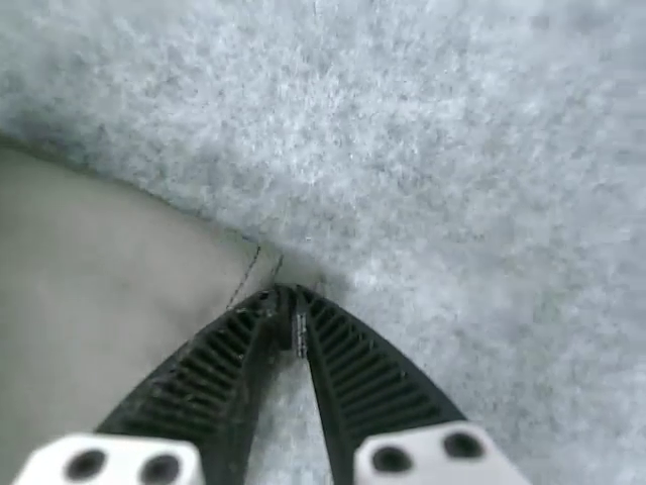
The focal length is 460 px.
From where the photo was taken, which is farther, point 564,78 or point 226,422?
point 564,78

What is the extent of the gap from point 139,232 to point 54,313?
0.139 ft

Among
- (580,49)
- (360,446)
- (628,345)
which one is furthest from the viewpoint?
(628,345)

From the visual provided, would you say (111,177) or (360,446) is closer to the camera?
(360,446)

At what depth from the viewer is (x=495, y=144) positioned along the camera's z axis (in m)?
0.144

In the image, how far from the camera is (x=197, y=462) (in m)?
0.074

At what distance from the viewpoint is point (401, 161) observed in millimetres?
147

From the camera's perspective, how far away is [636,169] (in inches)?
5.72

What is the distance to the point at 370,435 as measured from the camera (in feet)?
0.271

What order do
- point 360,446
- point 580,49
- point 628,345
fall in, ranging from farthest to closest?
point 628,345 → point 580,49 → point 360,446

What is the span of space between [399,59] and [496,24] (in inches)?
1.14

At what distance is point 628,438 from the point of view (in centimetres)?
17.7

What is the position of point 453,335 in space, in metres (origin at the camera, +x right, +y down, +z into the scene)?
(0.049, 0.036, 0.165)

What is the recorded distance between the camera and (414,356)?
16.8cm

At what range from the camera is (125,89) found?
0.142 metres

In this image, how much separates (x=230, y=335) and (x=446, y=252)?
8.2 centimetres

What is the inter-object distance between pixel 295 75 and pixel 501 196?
7.6 cm

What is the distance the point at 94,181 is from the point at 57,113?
0.078ft

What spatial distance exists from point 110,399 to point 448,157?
14.3cm

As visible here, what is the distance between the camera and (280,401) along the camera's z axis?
6.92 inches

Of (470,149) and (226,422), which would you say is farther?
(470,149)

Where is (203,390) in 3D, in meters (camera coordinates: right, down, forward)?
(-0.023, 0.031, 0.092)

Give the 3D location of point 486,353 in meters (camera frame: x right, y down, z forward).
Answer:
(0.061, 0.042, 0.167)
